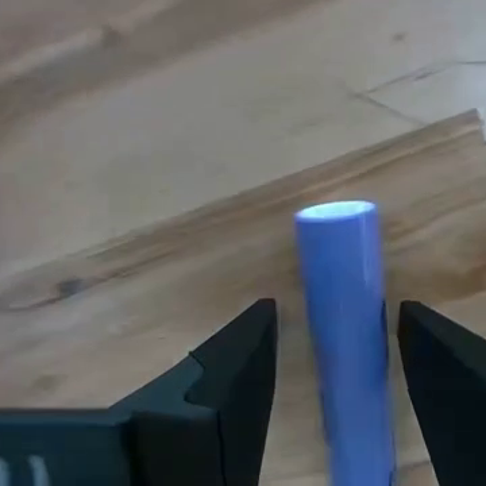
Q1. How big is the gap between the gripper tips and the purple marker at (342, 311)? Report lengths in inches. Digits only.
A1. 0.7

